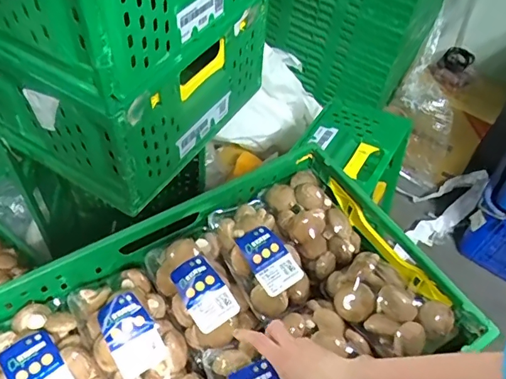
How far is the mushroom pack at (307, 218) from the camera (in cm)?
72.2
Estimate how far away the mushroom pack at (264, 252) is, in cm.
67.0
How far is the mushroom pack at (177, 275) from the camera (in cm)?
63.5
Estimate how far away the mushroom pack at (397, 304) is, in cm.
63.9
